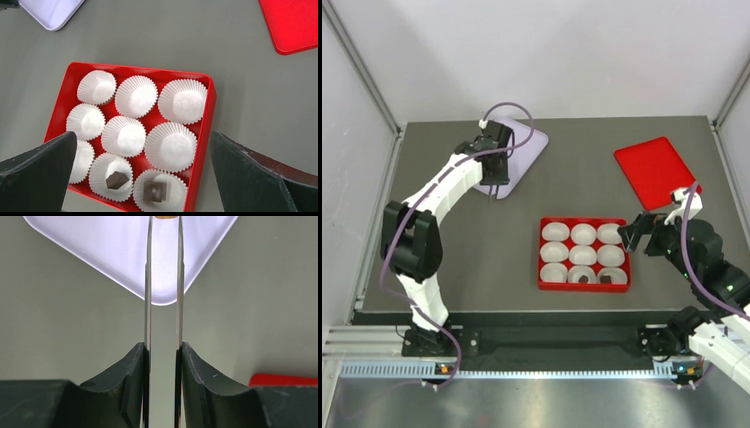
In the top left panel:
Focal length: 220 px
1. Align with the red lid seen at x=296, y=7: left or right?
right
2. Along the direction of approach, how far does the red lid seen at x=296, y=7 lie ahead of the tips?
9.5 in
